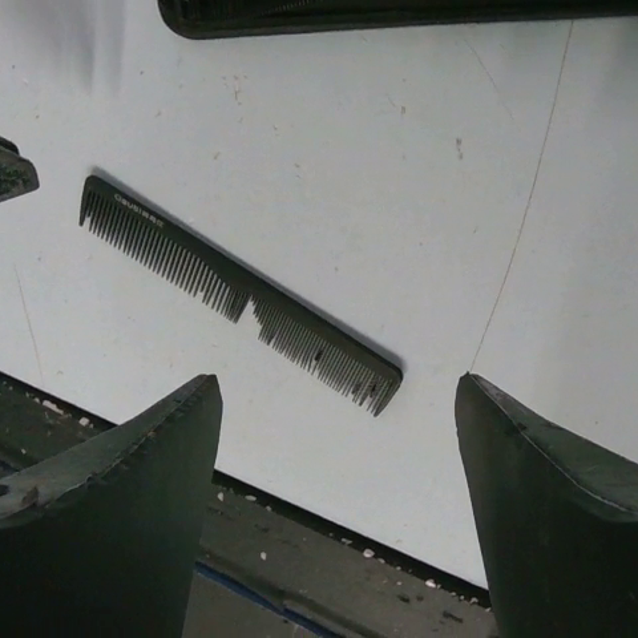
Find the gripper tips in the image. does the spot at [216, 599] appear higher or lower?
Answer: lower
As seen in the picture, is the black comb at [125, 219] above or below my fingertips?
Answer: above
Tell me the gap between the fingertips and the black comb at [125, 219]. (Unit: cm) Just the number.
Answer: 18.3
